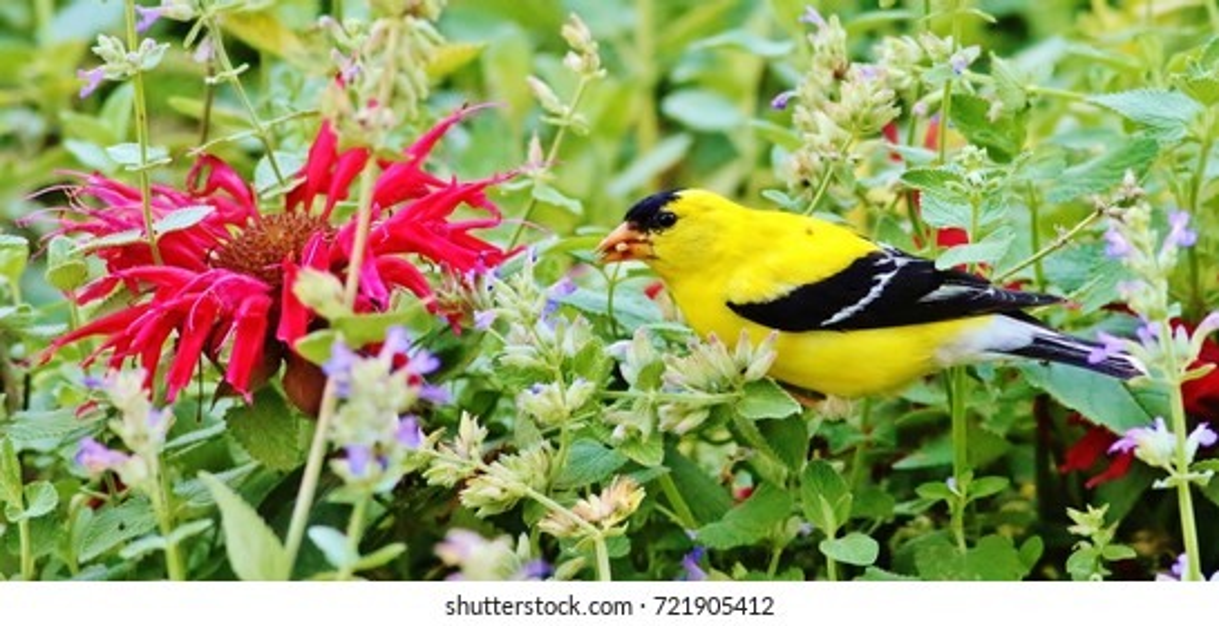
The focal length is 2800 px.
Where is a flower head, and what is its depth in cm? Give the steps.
Position in the image: (267, 258)
Endpoints: (52, 343), (504, 177)
Apparent span = sqrt((504 - 52)^2 + (343 - 177)^2) = 482 px
True span: about 10.1 cm
Depth = focal length * true span / apparent span = 2800 * 10.1 / 482 = 58.7 cm
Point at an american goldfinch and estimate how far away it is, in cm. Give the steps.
Position in the image: (835, 298)
Endpoints: (607, 240), (1135, 374)
Apparent span = sqrt((1135 - 607)^2 + (374 - 240)^2) = 545 px
True span: about 12.1 cm
Depth = focal length * true span / apparent span = 2800 * 12.1 / 545 = 62.2 cm
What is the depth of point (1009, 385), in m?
0.66
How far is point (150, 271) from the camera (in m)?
0.57
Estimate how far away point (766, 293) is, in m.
0.63
